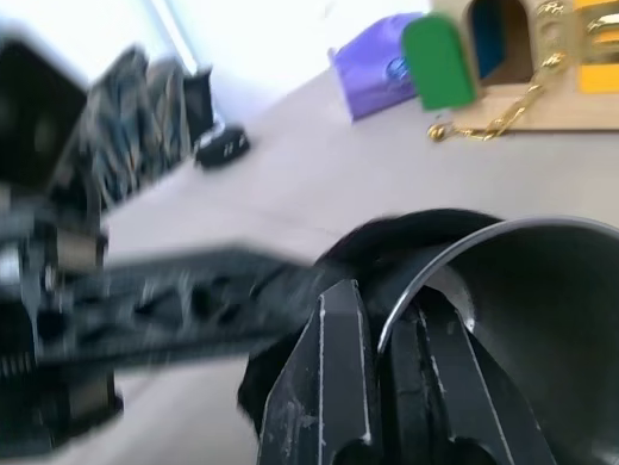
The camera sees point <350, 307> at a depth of 0.075 metres.
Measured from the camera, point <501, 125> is 0.385 metres away.
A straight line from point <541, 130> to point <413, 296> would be 0.356 metres long.
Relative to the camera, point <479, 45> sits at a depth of 0.366 metres.
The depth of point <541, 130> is 0.376 metres.
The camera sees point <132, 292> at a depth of 0.105 metres.
